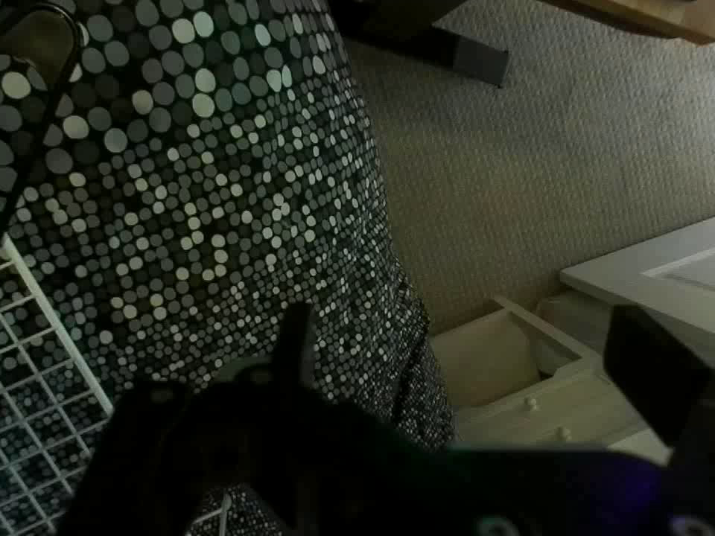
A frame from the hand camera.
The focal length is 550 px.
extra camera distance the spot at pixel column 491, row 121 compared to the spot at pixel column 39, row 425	76.9 cm.
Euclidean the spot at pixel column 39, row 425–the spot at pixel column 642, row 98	144.9 cm.
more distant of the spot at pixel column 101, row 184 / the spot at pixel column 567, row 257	The spot at pixel column 567, row 257.
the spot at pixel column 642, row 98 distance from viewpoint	137.7 cm.
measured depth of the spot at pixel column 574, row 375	100.1 cm.
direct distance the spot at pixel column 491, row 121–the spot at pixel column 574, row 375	63.7 cm.
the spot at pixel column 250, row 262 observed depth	57.6 cm.
